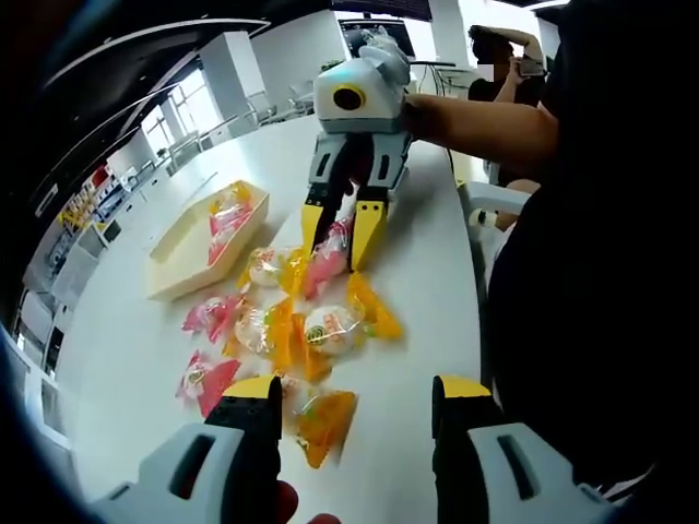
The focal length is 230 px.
[request] How far back from the lens is the loose marshmallows at [286, 326]? Report lengths in inches.
[reply] 5.5 inches
[request] which of the orange-wrapped marshmallow at [317, 419] and the bowl at [180, 257] does the camera see from farther away
[reply] the bowl
[request] Tell me the distance between the camera and the point at [369, 277]. Report lengths in inches.
[reply] 7.1 inches
[request] whats closer to the camera the pink-wrapped marshmallow at [330, 254] or the point at [403, 396]
[reply] the point at [403, 396]
[request] What's the depth to the point at [260, 390]? Report lengths in inches.
[reply] 3.4 inches
